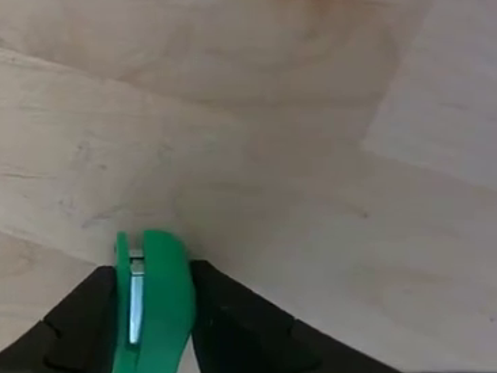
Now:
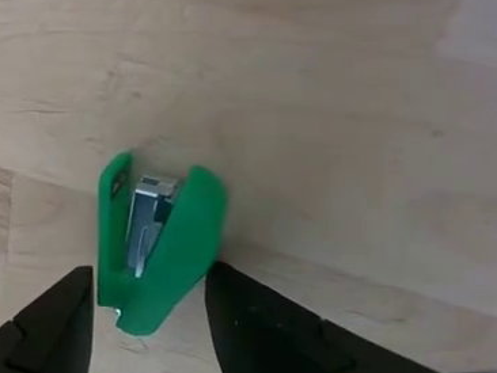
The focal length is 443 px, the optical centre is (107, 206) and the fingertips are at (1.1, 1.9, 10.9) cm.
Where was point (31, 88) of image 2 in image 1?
[8, 155]
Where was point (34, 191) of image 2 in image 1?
[7, 246]
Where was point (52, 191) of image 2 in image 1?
[24, 247]
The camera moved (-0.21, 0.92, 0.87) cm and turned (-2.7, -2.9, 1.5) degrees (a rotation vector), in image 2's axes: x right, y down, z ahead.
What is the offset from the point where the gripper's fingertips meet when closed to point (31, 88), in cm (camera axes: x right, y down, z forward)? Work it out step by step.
Match in image 1: (8, 155)
Lens distortion: small
With the camera's turn undone = (8, 155) rotated by (2.7, 2.9, -1.5) degrees = (29, 137)
Disparity in y = 137 − 88 = 49 px
Pixels from centre = 137 − 206 = -69 px
Depth = (focal length × move down − pixels from centre × move ahead) ÷ disparity = (443 × 0.92 − (-69) × 0.87) ÷ 49 = (407.56 − (-60.03)) ÷ 49 = 467.59 ÷ 49 = 9.5 cm
Right of the camera = (x − centre x) × depth ÷ focal length = (31 − 107) × 9.5 ÷ 443 = -1.6 cm
Down from the camera = (y − centre y) × depth ÷ focal length = (88 − 206) × 9.5 ÷ 443 = -2.5 cm
Offset = (right, down, depth) − fingertips = (-1.6, -2.5, 9.5) − (1.1, 1.9, 10.9) = (-2.7, -4.4, -1.4) cm
If I closed now, would that point be between the fingertips? no
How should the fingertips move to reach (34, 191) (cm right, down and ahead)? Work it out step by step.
Match in image 1: (7, 246)
Lens distortion: small
With the camera's turn undone = (7, 246) rotated by (2.7, 2.9, -1.5) degrees = (31, 227)
Disparity in y = 227 − 191 = 36 px
Pixels from centre = 227 − 206 = 21 px
Depth = (focal length × move down − pixels from centre × move ahead) ÷ disparity = (443 × 0.92 − 21 × 0.87) ÷ 36 = (407.56 − 18.27) ÷ 36 = 389.29 ÷ 36 = 10.8 cm
Right of the camera = (x − centre x) × depth ÷ focal length = (34 − 107) × 10.8 ÷ 443 = -1.8 cm
Down from the camera = (y − centre y) × depth ÷ focal length = (191 − 206) × 10.8 ÷ 443 = -0.4 cm
Offset = (right, down, depth) − fingertips = (-1.8, -0.4, 10.8) − (1.1, 1.9, 10.9) = (-2.9, -2.3, -0.1) cm
If I closed now, would that point be between the fingertips? no
